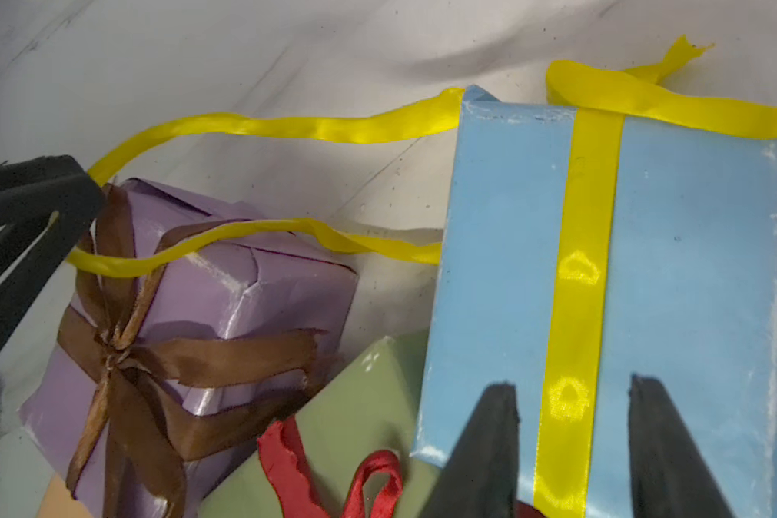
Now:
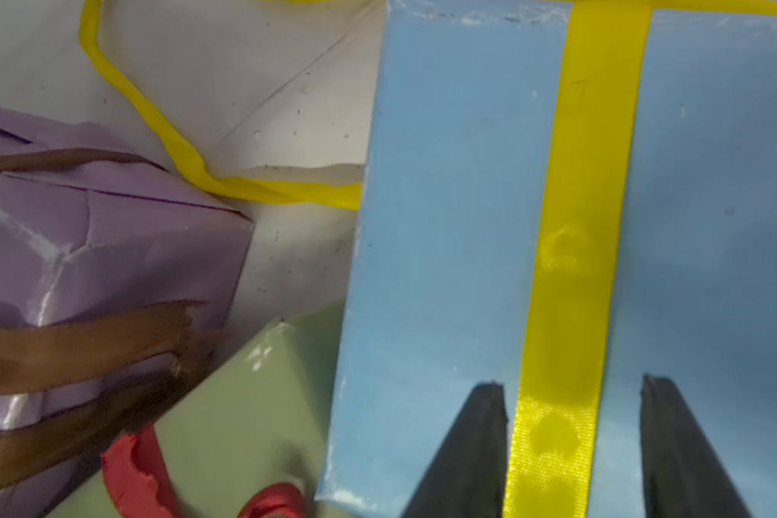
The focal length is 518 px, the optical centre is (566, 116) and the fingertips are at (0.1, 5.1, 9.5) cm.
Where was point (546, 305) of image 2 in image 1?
[563, 305]
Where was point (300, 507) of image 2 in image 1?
[398, 467]
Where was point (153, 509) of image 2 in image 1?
[293, 475]
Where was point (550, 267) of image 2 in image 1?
[566, 278]
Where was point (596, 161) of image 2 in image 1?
[593, 210]
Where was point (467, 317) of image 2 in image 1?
[512, 320]
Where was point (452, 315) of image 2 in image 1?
[501, 319]
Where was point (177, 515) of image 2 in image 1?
[310, 480]
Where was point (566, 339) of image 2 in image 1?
[576, 331]
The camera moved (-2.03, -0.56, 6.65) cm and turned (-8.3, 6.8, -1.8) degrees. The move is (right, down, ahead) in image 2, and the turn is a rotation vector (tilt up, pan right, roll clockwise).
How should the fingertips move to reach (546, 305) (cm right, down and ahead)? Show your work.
Match in image 1: (563, 305)
Lens distortion: small
Corrected for the turn = (563, 305) rotated by (8.3, -6.8, 1.8) degrees = (498, 224)
Disparity in y = 224 − 305 = -81 px
Pixels from centre = 224 − 116 = 108 px
Depth = (focal length × move down − pixels from centre × move ahead) ÷ disparity = (518 × (-0.56) − 108 × 6.65) ÷ (-81) = (-290.08 − 718.2) ÷ (-81) = -1008.28 ÷ (-81) = 12.4 cm
Right of the camera ≈ -0.5 cm
Down from the camera ≈ 4.3 cm
Offset = (right, down, depth) − fingertips = (-0.5, 4.3, 12.4) − (0.1, 5.1, 9.5) = (-0.6, -0.8, 2.9) cm
Between the fingers? no
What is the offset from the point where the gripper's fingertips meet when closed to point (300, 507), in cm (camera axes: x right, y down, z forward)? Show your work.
Match in image 1: (398, 467)
Lens distortion: small
Corrected for the turn = (398, 467) rotated by (8.3, -6.8, 1.8) degrees = (335, 374)
Disparity in y = 374 − 507 = -133 px
Pixels from centre = 374 − 116 = 258 px
Depth = (focal length × move down − pixels from centre × move ahead) ÷ disparity = (518 × (-0.56) − 258 × 6.65) ÷ (-133) = (-290.08 − 1715.7) ÷ (-133) = -2005.78 ÷ (-133) = 15.1 cm
Right of the camera ≈ -7.8 cm
Down from the camera ≈ 10.7 cm
Offset = (right, down, depth) − fingertips = (-7.8, 10.7, 15.1) − (0.1, 5.1, 9.5) = (-7.9, 5.6, 5.6) cm
Between the fingers? no
